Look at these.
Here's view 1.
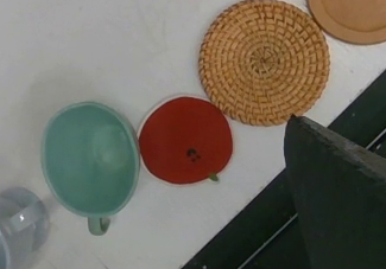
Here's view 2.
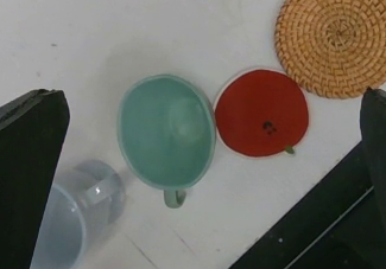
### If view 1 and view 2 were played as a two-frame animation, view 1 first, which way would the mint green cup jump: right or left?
right

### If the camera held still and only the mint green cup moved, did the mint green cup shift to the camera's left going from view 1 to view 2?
no

